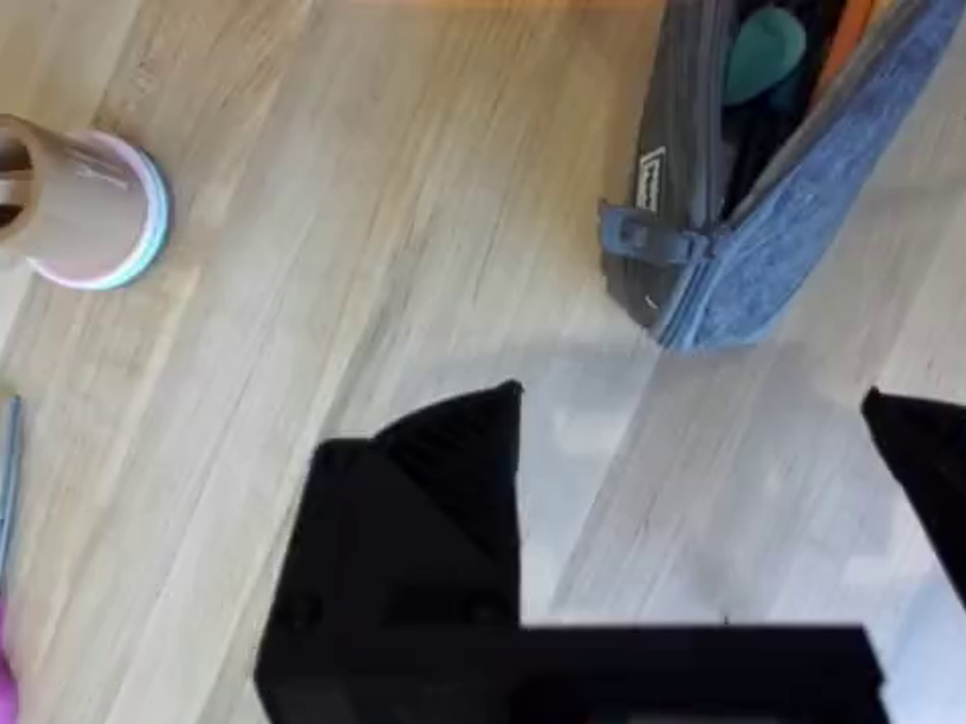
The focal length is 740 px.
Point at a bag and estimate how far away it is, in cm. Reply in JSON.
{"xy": [721, 234], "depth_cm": 26.5}
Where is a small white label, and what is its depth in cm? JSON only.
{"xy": [648, 163], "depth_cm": 30.1}
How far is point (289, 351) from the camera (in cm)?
37.2
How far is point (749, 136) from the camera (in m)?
0.313
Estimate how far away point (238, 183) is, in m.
0.378
